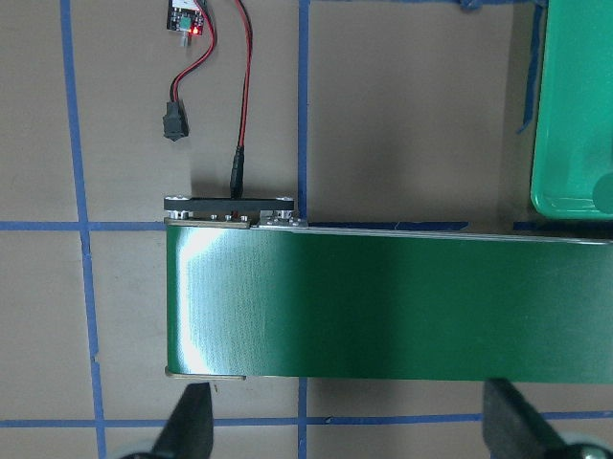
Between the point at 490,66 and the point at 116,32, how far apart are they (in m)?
0.392

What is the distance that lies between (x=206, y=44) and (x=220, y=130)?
87 mm

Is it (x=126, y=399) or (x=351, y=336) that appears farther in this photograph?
(x=126, y=399)

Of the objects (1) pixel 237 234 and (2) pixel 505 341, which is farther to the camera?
(2) pixel 505 341

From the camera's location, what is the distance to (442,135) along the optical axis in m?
0.484

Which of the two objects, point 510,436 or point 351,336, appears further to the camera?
point 351,336

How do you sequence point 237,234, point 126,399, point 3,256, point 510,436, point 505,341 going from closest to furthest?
point 510,436 → point 237,234 → point 505,341 → point 3,256 → point 126,399

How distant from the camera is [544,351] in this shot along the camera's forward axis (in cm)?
45.2

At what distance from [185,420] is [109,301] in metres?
0.430

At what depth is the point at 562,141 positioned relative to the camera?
0.486 meters

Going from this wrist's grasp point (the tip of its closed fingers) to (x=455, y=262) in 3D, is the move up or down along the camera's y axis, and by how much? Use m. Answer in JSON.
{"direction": "up", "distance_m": 0.027}

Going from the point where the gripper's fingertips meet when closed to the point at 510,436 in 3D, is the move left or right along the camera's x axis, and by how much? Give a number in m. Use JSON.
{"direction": "right", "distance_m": 0.044}

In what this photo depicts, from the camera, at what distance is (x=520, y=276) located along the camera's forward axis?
43.7cm

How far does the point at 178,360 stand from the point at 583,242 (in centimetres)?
41.5

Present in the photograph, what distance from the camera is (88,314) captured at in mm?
506

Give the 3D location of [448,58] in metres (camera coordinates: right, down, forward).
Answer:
(0.148, -0.183, 0.470)

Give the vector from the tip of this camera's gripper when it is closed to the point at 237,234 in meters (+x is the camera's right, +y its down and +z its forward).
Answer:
(-0.081, -0.054, 0.260)

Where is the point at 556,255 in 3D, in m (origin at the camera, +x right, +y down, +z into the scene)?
(0.242, 0.024, 0.435)

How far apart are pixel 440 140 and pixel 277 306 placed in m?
0.251

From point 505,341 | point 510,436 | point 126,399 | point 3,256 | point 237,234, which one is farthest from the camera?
point 126,399

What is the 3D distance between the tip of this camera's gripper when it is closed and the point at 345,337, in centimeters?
28.6

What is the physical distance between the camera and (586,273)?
43.9 centimetres

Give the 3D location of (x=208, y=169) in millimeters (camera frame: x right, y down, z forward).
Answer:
(-109, -67, 481)

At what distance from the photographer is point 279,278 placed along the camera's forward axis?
42.9cm

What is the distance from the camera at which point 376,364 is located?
1.465 ft

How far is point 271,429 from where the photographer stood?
54.0 cm

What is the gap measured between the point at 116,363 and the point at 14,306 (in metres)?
0.130
